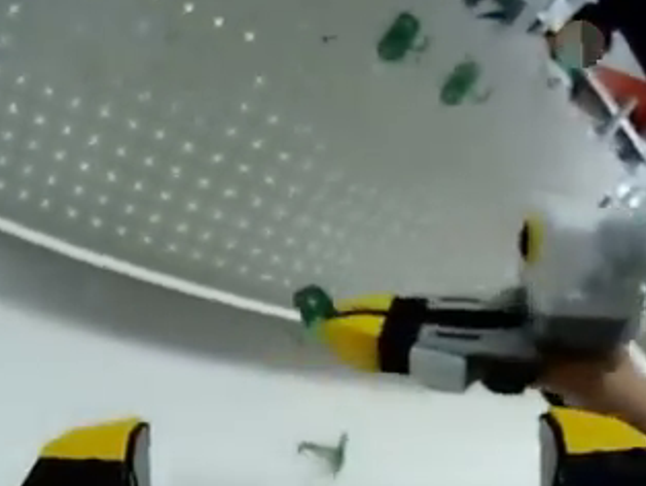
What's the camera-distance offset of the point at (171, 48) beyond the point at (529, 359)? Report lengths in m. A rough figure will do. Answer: 0.10 meters
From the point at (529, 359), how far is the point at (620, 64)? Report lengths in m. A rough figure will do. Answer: 4.45 meters
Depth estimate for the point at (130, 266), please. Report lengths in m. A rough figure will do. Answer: 0.41 meters
